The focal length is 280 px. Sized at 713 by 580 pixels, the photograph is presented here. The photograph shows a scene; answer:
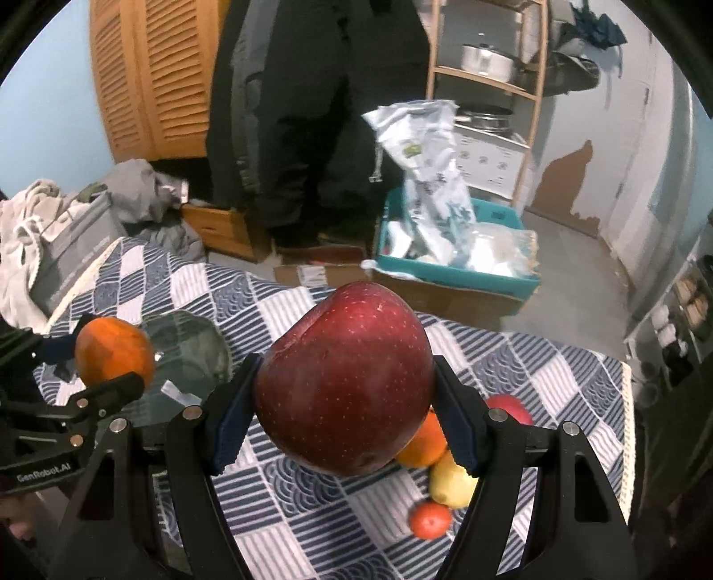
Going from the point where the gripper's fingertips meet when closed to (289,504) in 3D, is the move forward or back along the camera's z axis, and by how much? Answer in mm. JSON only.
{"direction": "forward", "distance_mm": 89}

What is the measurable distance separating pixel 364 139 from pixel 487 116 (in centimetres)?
41.5

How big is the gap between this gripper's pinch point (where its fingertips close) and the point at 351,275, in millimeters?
642

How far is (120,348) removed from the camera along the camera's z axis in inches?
4.80

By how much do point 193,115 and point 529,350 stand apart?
0.965 meters

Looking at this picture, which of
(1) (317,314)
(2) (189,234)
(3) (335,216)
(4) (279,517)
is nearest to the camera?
(1) (317,314)

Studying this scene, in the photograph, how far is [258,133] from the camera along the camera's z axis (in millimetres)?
494

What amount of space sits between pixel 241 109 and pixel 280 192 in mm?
220

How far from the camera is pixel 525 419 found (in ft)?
0.749

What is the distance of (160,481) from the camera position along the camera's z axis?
212 millimetres

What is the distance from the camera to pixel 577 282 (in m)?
0.964

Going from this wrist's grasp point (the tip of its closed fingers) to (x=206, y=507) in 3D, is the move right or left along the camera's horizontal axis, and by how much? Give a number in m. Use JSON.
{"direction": "left", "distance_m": 0.030}

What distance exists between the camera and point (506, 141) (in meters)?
0.521

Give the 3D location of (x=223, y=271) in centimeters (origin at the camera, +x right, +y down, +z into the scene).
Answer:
(-21.0, -3.0, 44.1)

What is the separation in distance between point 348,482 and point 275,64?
2.223 ft

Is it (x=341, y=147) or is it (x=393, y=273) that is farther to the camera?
(x=341, y=147)

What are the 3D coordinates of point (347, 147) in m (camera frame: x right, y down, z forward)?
(0.006, -0.313, 0.557)

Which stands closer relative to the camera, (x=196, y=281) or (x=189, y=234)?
(x=196, y=281)

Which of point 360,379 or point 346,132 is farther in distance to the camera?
point 346,132

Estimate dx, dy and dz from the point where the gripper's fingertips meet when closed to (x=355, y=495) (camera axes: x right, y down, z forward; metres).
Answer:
(0.010, 0.188, 0.108)

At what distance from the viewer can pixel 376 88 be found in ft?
1.497

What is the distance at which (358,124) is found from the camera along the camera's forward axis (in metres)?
0.496

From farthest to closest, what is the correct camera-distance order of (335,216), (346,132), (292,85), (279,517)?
1. (335,216)
2. (346,132)
3. (292,85)
4. (279,517)

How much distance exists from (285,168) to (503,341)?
0.516 meters

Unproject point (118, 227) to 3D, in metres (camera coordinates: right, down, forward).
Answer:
(-0.589, -0.159, 0.524)

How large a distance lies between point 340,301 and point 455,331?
0.999 ft

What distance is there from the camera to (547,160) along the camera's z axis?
1.087 m
